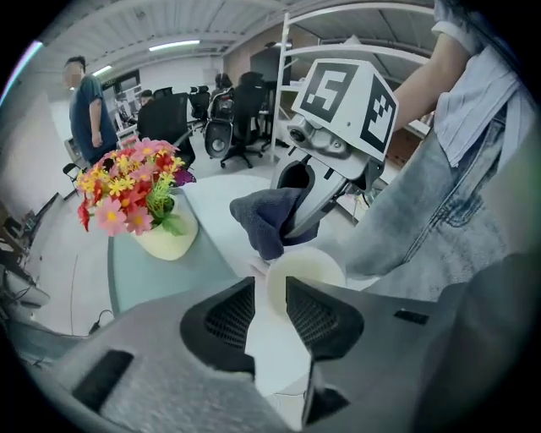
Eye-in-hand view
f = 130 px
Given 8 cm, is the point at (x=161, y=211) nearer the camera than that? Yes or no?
No

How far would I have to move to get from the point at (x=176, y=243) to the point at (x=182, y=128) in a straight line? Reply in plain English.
The straight-line distance between the point at (x=176, y=243) and the point at (x=182, y=128) is 110.9 cm.

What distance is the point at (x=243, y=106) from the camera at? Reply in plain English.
The estimated depth of the point at (x=243, y=106) from the camera is 113.4 cm.

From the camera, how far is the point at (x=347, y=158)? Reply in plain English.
The camera is separated from the point at (x=347, y=158) by 9.8 cm.

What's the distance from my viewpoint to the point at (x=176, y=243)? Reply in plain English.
In camera coordinates, the point at (x=176, y=243) has a depth of 17.6 cm.

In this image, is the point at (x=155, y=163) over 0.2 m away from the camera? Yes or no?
No

